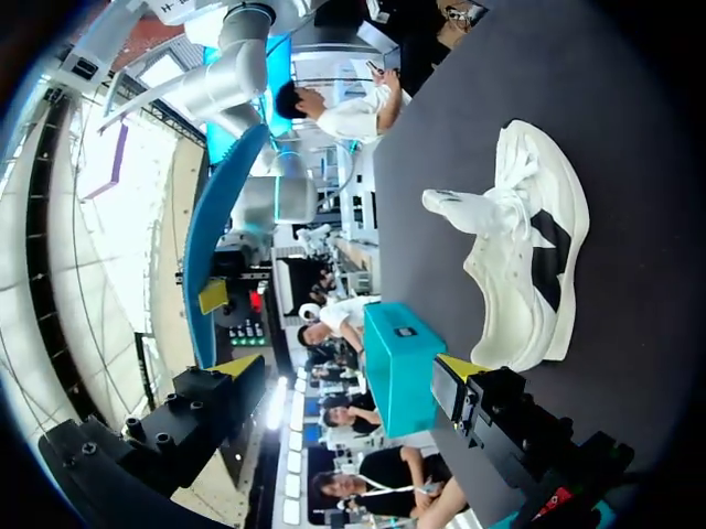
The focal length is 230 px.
1. how far past the surface at <356, 388> is the surface at <232, 338>, depth-wise
Answer in centimetres.
362 cm
2. Which is closest to the camera between the surface at <341, 100> and the surface at <483, 161>?
The surface at <483, 161>
3. What's the distance to the surface at <450, 368> from the camera position in centimetres?
9 cm
